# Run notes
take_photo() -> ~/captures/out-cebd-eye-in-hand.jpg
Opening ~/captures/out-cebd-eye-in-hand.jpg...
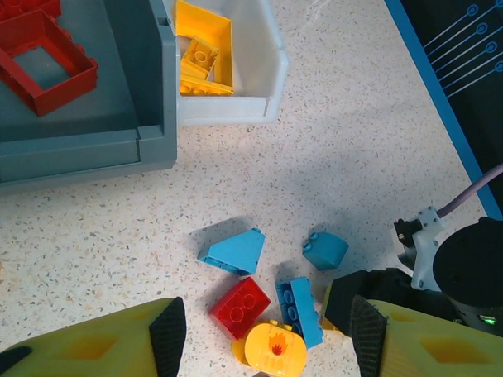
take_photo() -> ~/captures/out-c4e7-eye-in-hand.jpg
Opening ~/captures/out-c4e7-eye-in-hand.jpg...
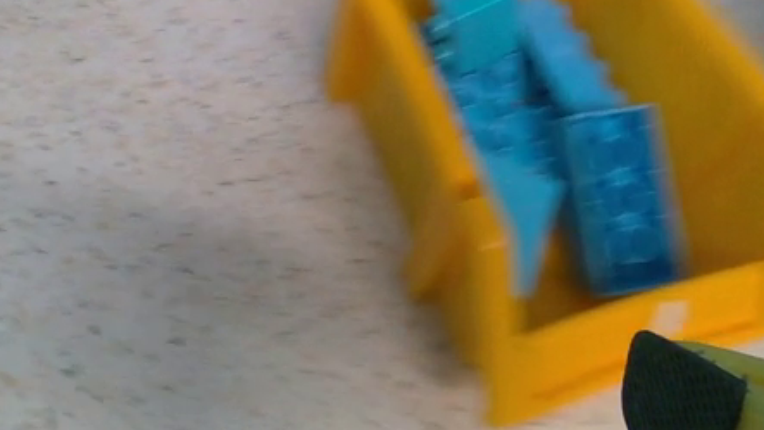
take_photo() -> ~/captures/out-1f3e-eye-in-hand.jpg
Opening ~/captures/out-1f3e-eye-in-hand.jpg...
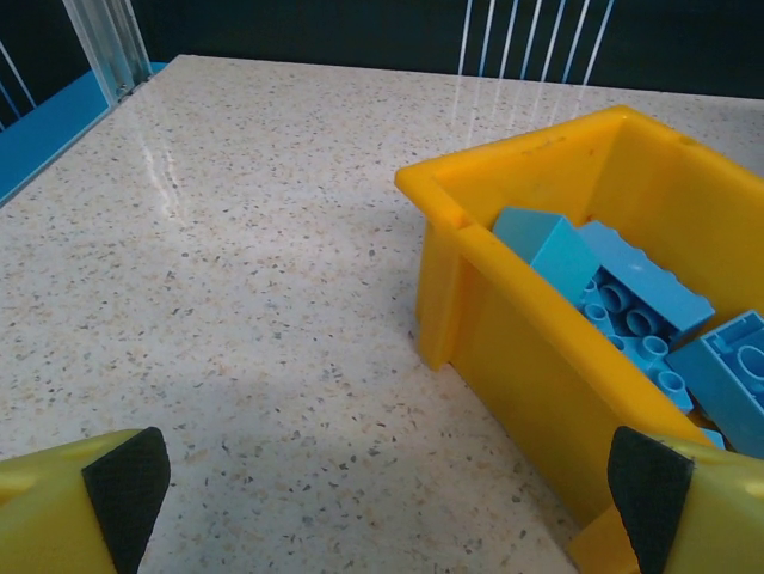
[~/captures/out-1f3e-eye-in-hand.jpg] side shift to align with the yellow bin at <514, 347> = 4.0 cm right
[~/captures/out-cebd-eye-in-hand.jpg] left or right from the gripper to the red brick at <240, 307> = Left
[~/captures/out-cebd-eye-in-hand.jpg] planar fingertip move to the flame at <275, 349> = 0.6 cm right and 17.1 cm down
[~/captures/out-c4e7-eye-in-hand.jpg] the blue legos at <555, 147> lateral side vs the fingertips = Right
